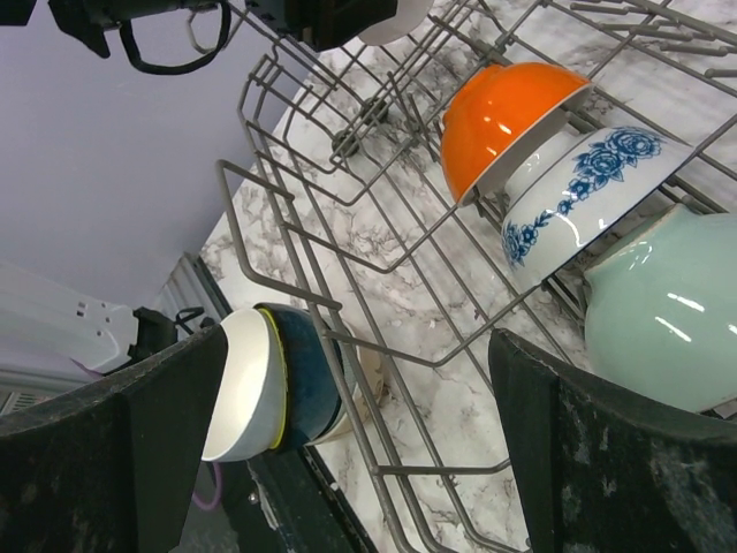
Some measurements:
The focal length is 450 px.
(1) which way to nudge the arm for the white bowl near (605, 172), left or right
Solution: right
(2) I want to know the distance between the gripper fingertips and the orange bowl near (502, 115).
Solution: 19.2 cm
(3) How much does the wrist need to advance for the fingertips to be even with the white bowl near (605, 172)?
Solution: 9.7 cm
